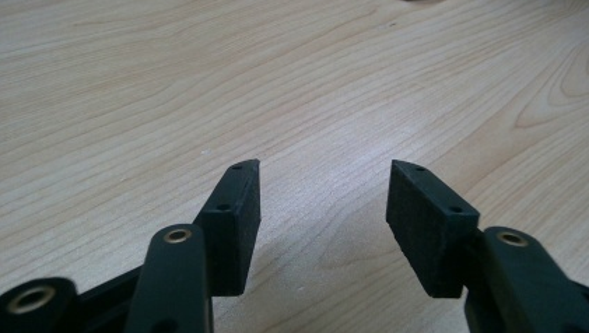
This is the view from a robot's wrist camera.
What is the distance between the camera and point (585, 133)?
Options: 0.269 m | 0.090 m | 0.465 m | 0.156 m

0.156 m

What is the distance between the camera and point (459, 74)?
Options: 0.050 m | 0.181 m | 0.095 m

0.181 m

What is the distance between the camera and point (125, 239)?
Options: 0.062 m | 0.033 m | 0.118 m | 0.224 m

0.118 m

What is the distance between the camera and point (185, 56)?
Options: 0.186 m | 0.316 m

0.186 m

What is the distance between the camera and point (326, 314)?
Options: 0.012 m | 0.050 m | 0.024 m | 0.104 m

0.104 m

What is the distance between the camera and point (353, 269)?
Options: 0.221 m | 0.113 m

0.113 m

